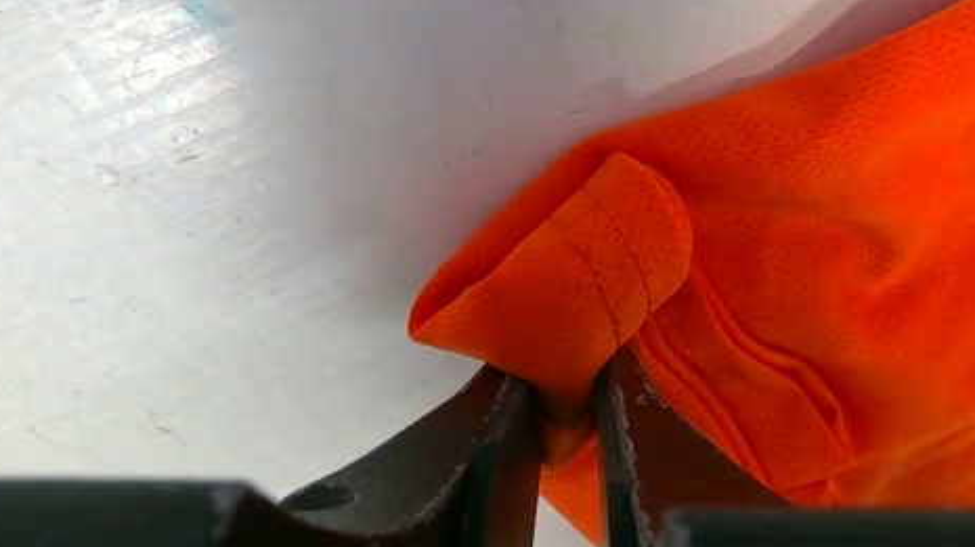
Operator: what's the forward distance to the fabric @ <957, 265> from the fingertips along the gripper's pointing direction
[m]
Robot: About 0.024 m along the axis.
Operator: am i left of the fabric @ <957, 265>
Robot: yes
